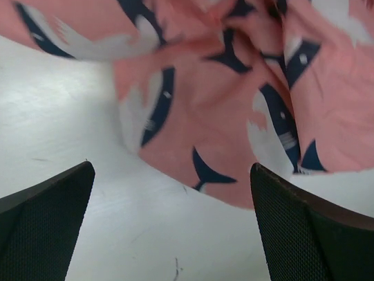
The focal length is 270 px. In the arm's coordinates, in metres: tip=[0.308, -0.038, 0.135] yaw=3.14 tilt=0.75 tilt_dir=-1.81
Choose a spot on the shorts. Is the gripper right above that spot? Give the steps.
Shorts: at (236, 78)
Spot straight below the gripper: (152, 138)
Error right in the picture ≈ 0.068 m
Error up in the picture ≈ 0.051 m
Picture right, in the arm's axes = (cos(yaw), sin(yaw)) = (cos(3.14), sin(3.14)) = (-1.000, 0.002)
Picture up, in the arm's axes = (-sin(yaw), cos(yaw)) = (-0.002, -1.000)
Move = error right * picture right + error up * picture up = 0.068 * (-1.000, 0.002) + 0.051 * (-0.002, -1.000) = (-0.068, -0.051) m
Goal = tip + move = (0.308, -0.038) + (-0.068, -0.051) = (0.240, -0.089) m
Length of the move = sqrt((-0.068)^2 + (-0.051)^2) = 0.085 m
Lined up (within 0.02 m)? 0.085 >= 0.02, so no
